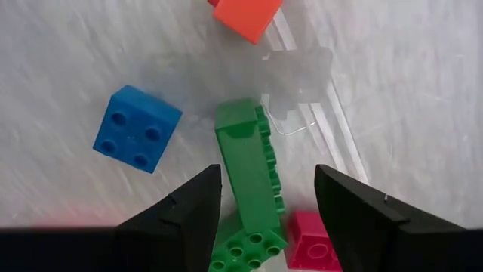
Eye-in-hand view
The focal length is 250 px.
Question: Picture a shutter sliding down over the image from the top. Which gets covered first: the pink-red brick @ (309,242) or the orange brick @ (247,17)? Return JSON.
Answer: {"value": "the orange brick"}

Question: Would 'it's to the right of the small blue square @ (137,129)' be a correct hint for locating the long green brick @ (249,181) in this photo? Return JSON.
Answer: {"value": "yes"}

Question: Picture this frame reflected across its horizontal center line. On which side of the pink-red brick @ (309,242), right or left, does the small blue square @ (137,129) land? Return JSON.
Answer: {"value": "left"}

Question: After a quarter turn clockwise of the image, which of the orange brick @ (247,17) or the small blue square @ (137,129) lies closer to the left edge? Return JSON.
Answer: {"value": "the small blue square"}

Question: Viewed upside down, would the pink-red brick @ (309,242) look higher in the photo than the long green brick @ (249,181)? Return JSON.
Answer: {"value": "yes"}

